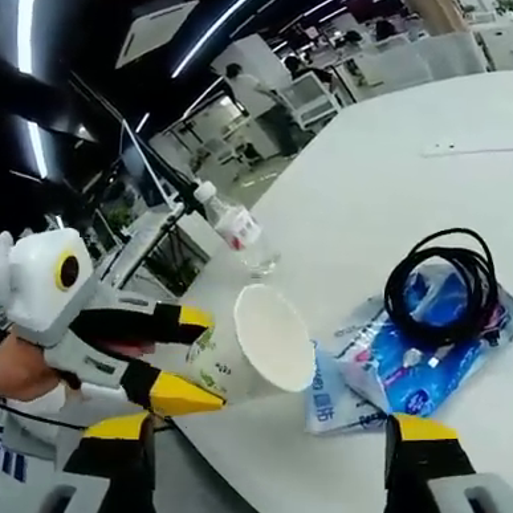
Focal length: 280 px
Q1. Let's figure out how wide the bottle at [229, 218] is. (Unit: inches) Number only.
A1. 2.1

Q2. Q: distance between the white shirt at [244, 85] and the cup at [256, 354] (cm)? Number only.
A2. 404.3

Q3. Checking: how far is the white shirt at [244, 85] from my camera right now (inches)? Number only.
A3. 119.0

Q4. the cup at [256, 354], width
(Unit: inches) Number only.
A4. 2.5

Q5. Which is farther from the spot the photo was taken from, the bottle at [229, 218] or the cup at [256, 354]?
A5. bottle

